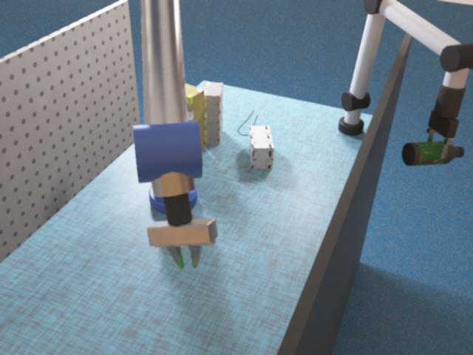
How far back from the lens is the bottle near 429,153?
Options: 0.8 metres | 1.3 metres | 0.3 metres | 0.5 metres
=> 1.3 metres
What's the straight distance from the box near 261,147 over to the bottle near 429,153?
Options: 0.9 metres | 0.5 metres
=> 0.5 metres
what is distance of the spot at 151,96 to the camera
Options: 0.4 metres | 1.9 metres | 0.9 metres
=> 0.9 metres
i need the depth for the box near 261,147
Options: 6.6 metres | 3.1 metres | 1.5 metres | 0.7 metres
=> 1.5 metres
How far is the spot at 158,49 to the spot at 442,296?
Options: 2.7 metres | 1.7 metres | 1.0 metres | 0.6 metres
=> 1.7 metres
